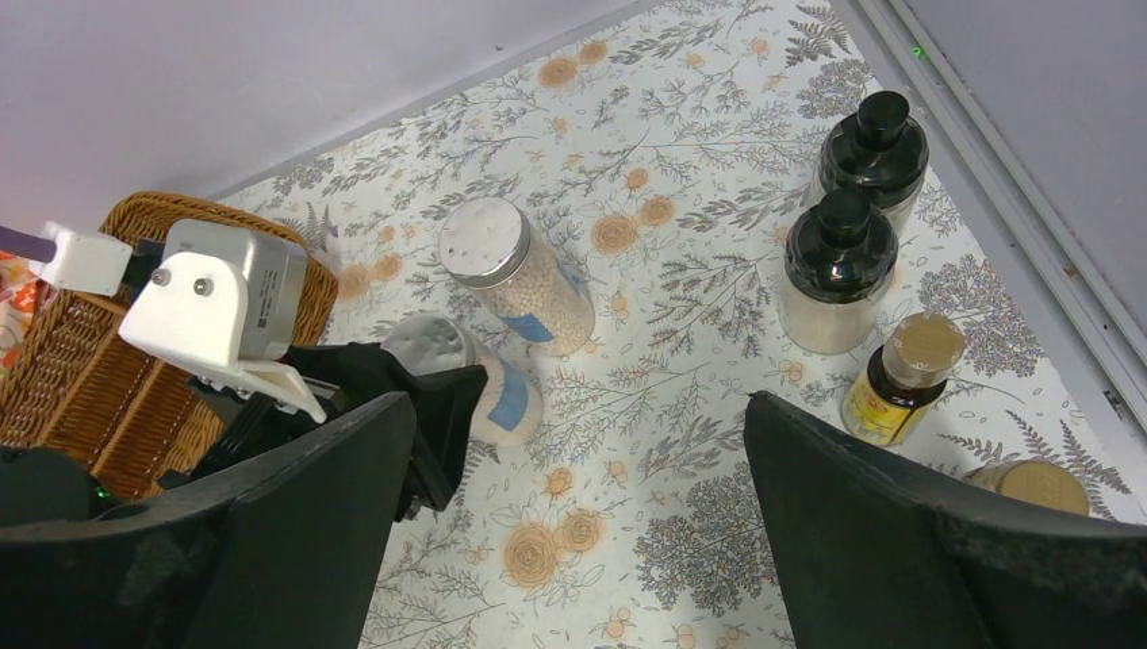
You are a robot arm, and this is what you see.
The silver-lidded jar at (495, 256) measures 5.3 cm across.
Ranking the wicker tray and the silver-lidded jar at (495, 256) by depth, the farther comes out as the wicker tray.
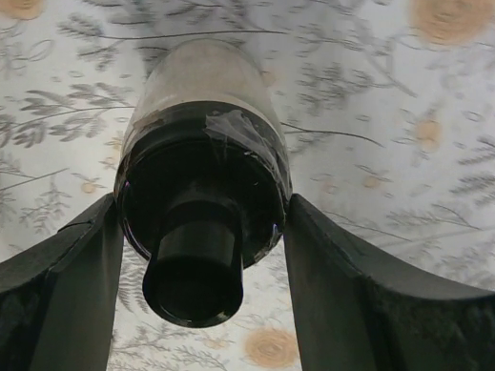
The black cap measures 2.2 cm across.
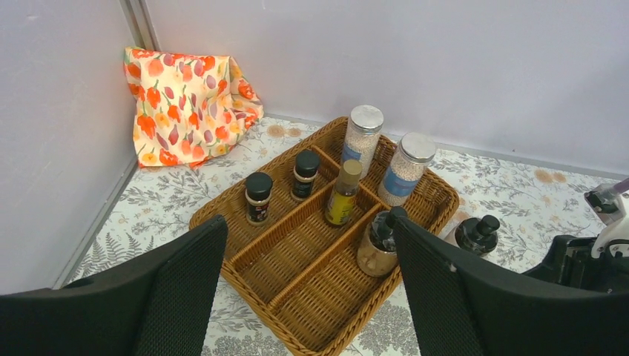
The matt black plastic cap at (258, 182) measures 3.9 cm across.
